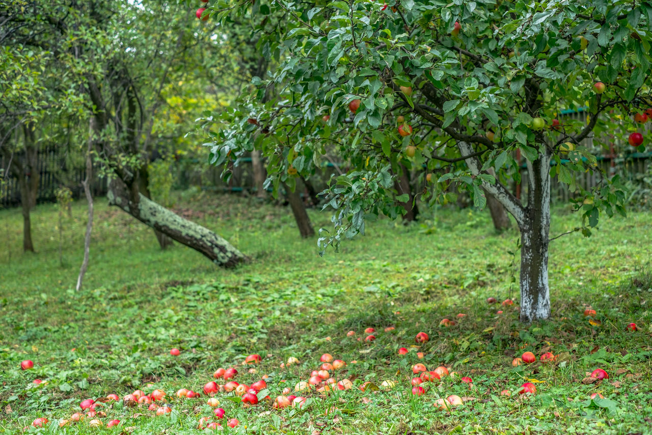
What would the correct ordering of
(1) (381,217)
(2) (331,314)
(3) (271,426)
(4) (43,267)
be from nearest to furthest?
1. (3) (271,426)
2. (2) (331,314)
3. (4) (43,267)
4. (1) (381,217)

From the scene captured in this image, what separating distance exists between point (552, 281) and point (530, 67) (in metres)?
3.04

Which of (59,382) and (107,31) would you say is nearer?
(59,382)

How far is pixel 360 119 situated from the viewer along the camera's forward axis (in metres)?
2.50

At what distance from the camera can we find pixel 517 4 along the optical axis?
2.76 metres

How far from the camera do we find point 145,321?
228 inches

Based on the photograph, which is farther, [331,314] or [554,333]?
[331,314]

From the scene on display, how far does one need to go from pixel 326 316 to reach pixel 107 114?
558 centimetres

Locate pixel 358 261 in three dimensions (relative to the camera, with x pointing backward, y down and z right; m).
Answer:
(-7.91, 0.68, 0.50)

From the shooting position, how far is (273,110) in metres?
3.61

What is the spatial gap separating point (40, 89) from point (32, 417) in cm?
464

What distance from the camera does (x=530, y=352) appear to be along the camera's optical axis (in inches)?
134

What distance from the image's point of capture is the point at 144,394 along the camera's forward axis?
3.68 m

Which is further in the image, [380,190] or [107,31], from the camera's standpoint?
[107,31]

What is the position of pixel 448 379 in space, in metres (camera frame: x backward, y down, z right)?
(-3.18, 1.00, 0.76)

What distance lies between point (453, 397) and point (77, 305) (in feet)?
18.9

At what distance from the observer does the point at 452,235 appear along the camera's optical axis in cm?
960

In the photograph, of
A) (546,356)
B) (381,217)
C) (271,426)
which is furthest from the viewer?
(381,217)

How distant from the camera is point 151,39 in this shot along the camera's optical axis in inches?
342

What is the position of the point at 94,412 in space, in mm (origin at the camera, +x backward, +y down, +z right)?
(-3199, 1212, -1438)

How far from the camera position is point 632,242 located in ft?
22.8

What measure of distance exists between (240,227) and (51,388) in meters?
9.70

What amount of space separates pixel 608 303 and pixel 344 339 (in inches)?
86.3
